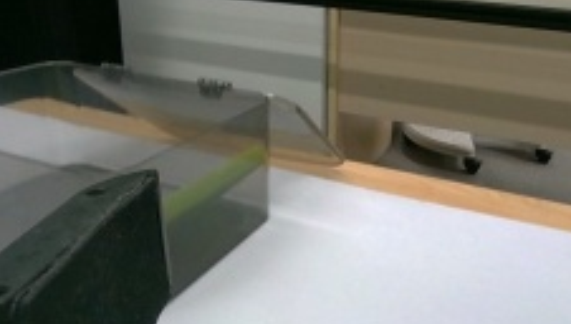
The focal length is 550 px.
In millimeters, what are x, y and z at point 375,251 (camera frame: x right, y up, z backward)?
(67, -66, -400)

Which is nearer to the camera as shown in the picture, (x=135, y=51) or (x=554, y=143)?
(x=554, y=143)

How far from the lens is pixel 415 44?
1.452 meters

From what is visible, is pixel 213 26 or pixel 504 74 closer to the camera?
pixel 504 74

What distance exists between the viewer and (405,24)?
1.444 meters

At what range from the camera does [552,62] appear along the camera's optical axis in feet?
4.239

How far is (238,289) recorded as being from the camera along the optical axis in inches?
14.34

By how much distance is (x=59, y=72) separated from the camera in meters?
0.521

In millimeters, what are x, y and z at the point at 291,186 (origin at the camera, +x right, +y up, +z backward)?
(7, -22, -504)

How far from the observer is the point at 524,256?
38.4 cm

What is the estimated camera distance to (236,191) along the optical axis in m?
0.394

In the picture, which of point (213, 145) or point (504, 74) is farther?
point (504, 74)

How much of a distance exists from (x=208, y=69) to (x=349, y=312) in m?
1.523

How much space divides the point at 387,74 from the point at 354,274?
1226 millimetres

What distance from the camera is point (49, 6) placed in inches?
62.64

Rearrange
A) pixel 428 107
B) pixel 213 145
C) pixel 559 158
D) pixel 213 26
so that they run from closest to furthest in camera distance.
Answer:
pixel 213 145 < pixel 428 107 < pixel 213 26 < pixel 559 158

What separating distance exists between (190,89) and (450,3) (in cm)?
77.8

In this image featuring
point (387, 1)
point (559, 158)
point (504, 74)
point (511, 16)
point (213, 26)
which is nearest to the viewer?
point (511, 16)

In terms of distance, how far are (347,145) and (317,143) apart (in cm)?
128.6

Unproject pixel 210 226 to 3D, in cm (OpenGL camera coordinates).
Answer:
(-4.8, -4.3, -37.6)

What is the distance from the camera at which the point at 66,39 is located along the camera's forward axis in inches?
65.21

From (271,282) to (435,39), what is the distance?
119.6 centimetres

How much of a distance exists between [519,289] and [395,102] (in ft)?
4.091
